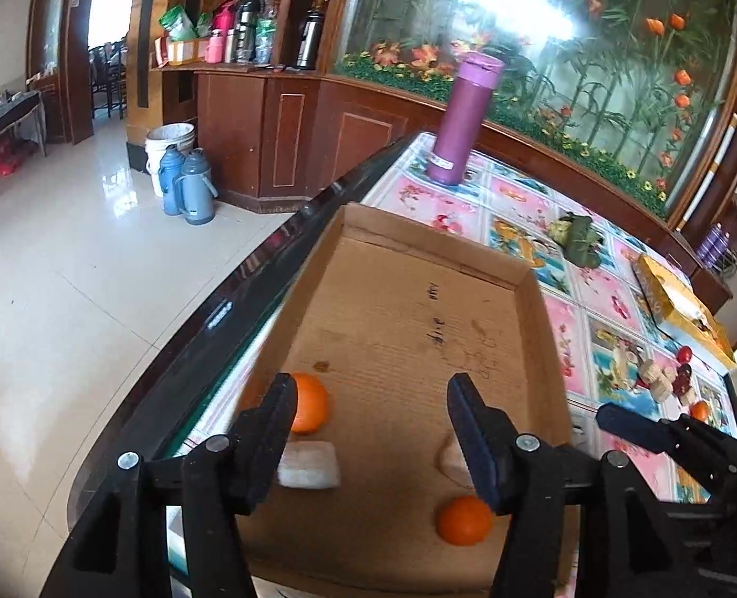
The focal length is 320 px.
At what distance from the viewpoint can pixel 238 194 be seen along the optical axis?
5.021 feet

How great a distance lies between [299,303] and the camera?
23.4 cm

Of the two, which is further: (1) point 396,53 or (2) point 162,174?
(2) point 162,174

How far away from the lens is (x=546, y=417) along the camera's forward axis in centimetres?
20.6

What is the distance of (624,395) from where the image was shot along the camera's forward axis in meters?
0.261

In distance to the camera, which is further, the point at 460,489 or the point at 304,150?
the point at 304,150

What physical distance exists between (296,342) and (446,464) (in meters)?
0.134

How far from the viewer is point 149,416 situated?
166 millimetres

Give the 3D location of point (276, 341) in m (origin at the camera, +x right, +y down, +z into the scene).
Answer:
(-0.059, 0.027, 0.199)

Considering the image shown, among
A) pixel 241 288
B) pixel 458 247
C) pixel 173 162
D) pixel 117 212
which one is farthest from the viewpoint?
pixel 117 212

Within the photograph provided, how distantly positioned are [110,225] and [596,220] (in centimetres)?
204.5

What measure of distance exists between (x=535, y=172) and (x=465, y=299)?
3.879 feet

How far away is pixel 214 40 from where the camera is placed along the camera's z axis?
1.074 metres

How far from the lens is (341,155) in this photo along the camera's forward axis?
141.1cm

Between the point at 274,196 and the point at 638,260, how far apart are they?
155.8 cm

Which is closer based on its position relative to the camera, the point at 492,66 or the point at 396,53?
the point at 492,66

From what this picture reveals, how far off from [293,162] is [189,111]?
2.963 ft

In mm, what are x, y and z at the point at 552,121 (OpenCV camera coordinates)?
(790, -761, 1066)

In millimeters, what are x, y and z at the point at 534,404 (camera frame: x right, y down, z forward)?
(133, 85, 226)

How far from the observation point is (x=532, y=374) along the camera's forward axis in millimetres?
245

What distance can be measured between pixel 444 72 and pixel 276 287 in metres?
1.293

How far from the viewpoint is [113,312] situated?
998mm

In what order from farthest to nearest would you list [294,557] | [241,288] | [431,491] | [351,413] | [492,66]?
[492,66]
[241,288]
[351,413]
[431,491]
[294,557]
